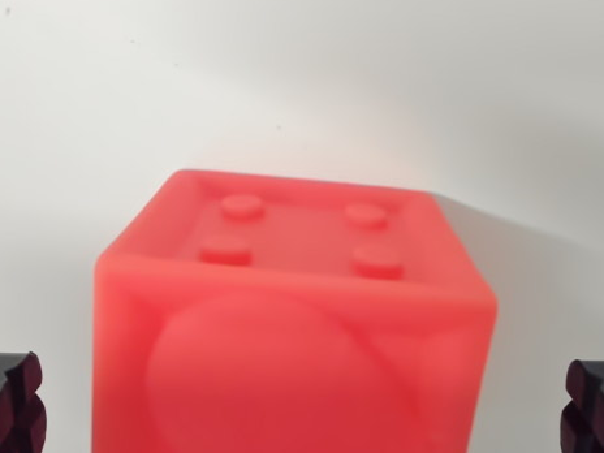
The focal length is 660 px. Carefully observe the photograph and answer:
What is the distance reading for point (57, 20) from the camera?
0.415ft

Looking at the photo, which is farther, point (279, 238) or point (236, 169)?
point (236, 169)

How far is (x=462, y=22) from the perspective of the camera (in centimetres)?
12.5

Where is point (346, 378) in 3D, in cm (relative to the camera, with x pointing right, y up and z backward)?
(0.6, -2.1, -9.4)

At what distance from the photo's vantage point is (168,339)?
92mm

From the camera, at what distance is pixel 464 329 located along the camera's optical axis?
9.1 cm

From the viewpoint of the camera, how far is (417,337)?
0.092 m

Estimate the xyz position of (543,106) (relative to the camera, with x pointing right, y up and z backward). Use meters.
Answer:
(0.048, 0.024, -0.130)

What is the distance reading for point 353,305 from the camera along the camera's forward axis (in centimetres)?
9.1

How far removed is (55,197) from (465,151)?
8.5 cm

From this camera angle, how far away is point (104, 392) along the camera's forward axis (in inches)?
3.70

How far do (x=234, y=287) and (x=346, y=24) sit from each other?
0.062 m

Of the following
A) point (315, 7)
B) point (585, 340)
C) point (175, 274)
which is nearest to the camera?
point (175, 274)

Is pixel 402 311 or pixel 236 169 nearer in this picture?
pixel 402 311

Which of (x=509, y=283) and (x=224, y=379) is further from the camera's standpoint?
(x=509, y=283)

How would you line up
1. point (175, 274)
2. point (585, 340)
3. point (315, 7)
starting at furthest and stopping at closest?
point (585, 340) → point (315, 7) → point (175, 274)

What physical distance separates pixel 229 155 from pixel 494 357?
7.4 cm

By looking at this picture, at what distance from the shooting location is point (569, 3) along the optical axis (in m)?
0.123

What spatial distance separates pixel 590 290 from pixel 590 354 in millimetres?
15

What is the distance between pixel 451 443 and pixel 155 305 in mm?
47

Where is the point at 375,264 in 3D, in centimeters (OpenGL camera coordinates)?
(1.1, -0.6, -9.8)

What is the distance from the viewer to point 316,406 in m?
0.095

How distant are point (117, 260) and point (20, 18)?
0.211 feet
